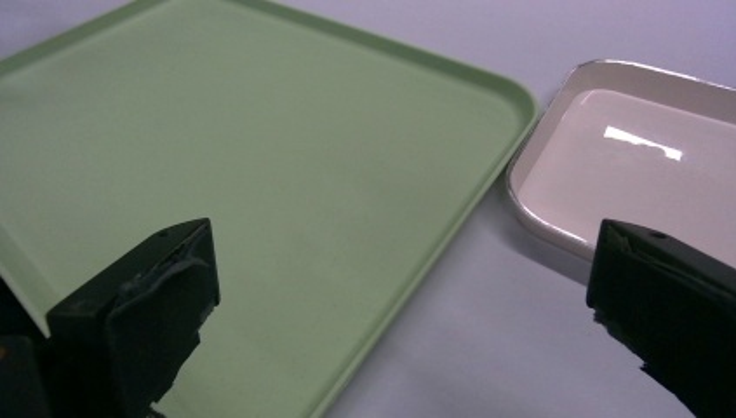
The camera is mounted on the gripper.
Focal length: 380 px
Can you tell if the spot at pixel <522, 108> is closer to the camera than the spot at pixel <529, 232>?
no

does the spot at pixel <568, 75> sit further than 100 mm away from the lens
yes

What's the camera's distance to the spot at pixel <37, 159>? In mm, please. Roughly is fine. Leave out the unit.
244

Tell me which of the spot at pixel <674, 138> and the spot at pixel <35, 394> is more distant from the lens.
spot at pixel <674, 138>

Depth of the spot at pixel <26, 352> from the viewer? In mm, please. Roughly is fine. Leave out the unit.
49

